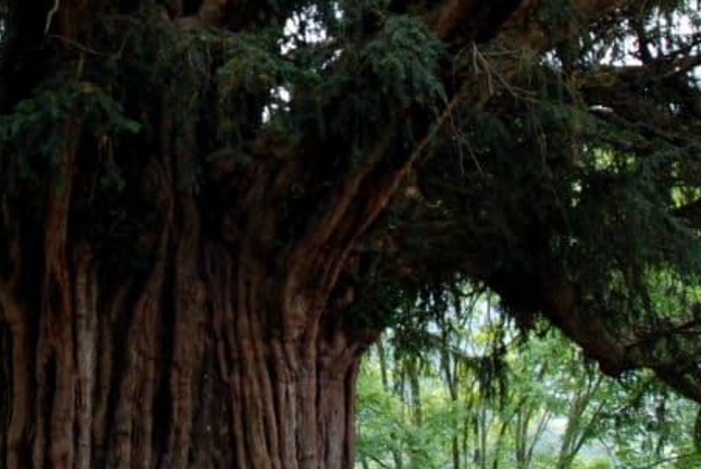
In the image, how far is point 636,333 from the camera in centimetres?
872

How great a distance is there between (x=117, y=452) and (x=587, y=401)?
10322 millimetres

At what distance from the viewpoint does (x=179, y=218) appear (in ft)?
23.3

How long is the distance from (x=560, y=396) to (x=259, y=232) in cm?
1011

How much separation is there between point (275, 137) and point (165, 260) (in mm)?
967

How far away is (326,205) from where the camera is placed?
682cm

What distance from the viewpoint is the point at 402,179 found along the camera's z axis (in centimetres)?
672

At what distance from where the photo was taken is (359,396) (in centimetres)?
1659

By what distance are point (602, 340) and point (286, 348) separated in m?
2.44

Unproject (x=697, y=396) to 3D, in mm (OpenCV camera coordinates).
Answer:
(2334, 1083, 8708)

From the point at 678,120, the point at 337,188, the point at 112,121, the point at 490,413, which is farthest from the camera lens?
the point at 490,413

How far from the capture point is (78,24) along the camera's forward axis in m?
5.83

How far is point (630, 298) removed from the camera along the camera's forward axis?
27.9 feet

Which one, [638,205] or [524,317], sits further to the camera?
[524,317]

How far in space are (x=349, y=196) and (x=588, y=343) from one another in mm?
2659

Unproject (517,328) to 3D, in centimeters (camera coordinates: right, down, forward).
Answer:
(124, 70, 946)

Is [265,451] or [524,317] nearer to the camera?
[265,451]

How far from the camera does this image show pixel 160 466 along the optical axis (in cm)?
683

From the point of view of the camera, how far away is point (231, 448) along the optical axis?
693cm

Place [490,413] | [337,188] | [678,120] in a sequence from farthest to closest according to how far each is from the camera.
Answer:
[490,413], [678,120], [337,188]

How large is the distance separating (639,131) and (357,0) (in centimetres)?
255

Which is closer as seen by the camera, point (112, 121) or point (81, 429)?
point (112, 121)

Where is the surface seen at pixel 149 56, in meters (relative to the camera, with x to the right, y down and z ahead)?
(-1.03, -0.91, 6.10)
